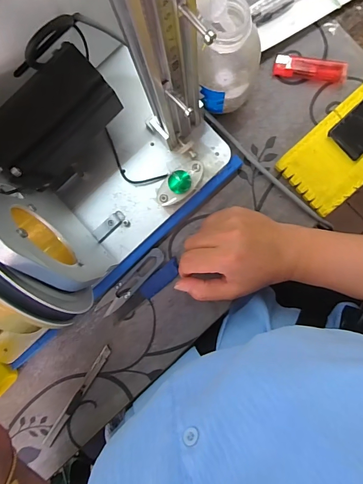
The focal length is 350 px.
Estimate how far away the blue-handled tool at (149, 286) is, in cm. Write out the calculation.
Opposite edges: (113, 318), (178, 265)
Actual size across the line of sight: about 9.7 cm
Apparent size = sqrt((178 - 113)^2 + (318 - 265)^2) = 84 px
Distance from the camera = focal length * actual size / apparent size = 350 * 9.7 / 84 = 40.4 cm
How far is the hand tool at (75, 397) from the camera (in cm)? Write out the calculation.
Opposite edges: (109, 347), (45, 446)
Actual size across the line of sight: about 14.0 cm
Apparent size = sqrt((109 - 45)^2 + (446 - 347)^2) = 118 px
Distance from the camera = focal length * actual size / apparent size = 350 * 14.0 / 118 = 41.5 cm
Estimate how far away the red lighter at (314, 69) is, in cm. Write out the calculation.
Opposite edges: (273, 65), (346, 73)
Actual size across the line of sight: about 8.1 cm
Apparent size = sqrt((346 - 273)^2 + (73 - 65)^2) = 73 px
Distance from the camera = focal length * actual size / apparent size = 350 * 8.1 / 73 = 38.8 cm
